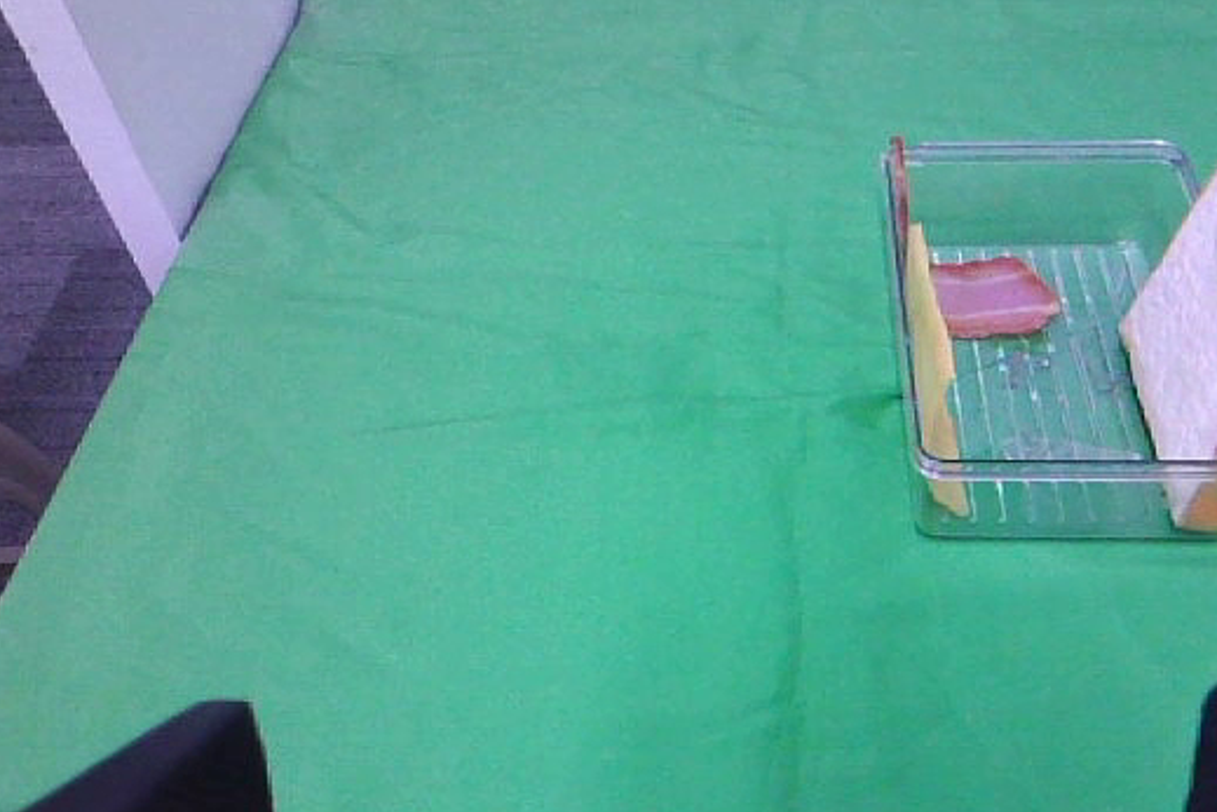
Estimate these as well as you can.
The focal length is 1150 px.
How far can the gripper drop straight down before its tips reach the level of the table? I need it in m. 0.244 m
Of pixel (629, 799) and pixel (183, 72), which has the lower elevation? pixel (629, 799)
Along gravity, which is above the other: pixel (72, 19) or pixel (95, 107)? pixel (72, 19)
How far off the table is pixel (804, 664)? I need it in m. 0.000 m
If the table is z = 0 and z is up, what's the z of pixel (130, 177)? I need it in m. 0.030 m
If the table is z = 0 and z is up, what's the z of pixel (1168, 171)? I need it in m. 0.039 m
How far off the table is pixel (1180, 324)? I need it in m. 0.044 m
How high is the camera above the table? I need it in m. 0.357 m
